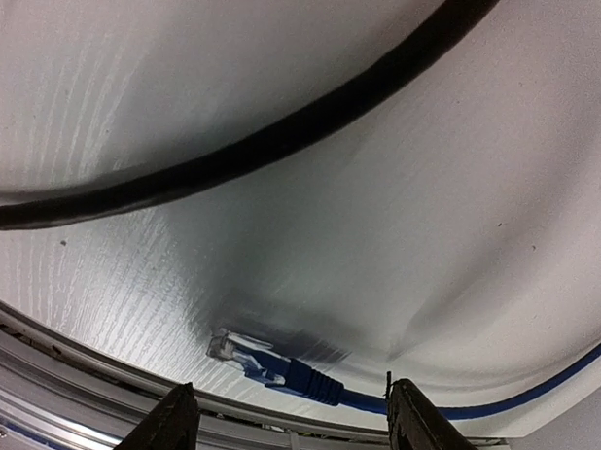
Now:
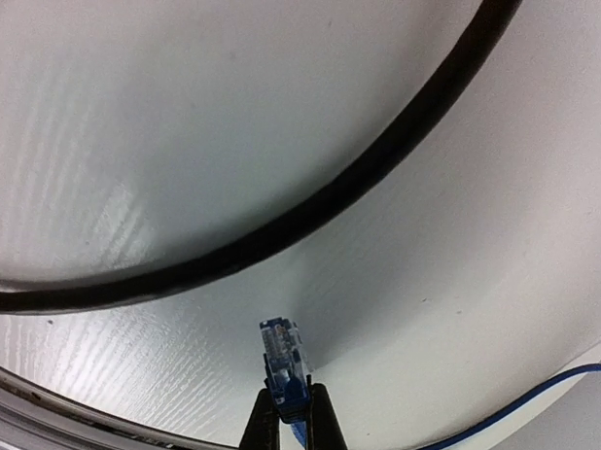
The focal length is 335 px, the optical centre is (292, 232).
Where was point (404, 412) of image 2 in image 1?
[461, 377]
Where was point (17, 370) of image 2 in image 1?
[31, 311]
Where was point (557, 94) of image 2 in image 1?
out of view
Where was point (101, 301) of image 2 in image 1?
[120, 205]
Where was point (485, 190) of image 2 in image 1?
[564, 93]
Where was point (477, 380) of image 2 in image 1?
[540, 344]
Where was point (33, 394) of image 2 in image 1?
[54, 347]
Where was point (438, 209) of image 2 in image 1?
[517, 105]
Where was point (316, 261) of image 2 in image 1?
[383, 156]
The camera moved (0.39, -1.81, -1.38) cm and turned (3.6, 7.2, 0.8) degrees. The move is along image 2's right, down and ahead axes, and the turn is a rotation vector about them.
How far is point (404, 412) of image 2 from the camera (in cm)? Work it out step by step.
In image 1: (461, 377)
Lens distortion: too large to triangulate
Depth ≈ 13.9 cm
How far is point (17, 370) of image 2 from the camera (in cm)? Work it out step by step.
In image 1: (31, 311)
Lens distortion: too large to triangulate
Depth ≈ 8.6 cm
